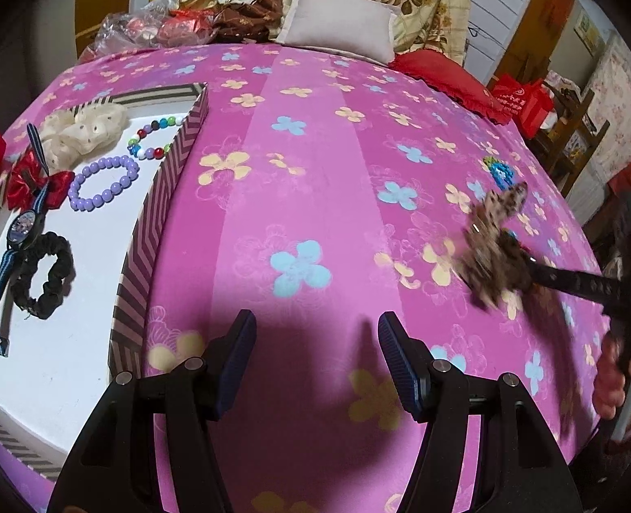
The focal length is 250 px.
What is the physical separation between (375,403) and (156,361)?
0.120 metres

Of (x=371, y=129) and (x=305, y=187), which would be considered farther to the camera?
(x=371, y=129)

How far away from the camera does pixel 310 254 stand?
0.159 metres

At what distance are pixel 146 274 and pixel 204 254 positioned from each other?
39 millimetres

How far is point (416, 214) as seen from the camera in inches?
8.02

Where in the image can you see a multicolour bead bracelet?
(156, 137)

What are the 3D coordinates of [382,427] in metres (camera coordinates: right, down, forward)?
(0.037, 0.094, 0.111)

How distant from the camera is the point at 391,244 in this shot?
17.9 centimetres

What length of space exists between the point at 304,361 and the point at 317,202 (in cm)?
11.3

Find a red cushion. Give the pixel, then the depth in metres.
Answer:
[446,83], 0.521 metres

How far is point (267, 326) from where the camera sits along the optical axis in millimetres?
130

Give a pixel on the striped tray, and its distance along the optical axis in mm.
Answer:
(160, 217), 134 mm

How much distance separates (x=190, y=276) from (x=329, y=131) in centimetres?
20.3

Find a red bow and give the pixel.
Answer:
[38,186]

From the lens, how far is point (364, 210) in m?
0.191

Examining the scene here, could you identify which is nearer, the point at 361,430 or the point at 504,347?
the point at 361,430

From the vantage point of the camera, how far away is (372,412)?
0.115 metres

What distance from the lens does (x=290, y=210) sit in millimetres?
175

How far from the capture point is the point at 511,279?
0.519ft

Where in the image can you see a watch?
(23, 230)

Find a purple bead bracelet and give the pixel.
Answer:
(103, 184)

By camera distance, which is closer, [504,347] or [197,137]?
[504,347]

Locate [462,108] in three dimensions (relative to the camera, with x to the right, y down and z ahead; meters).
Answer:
(0.393, -0.396, 0.501)
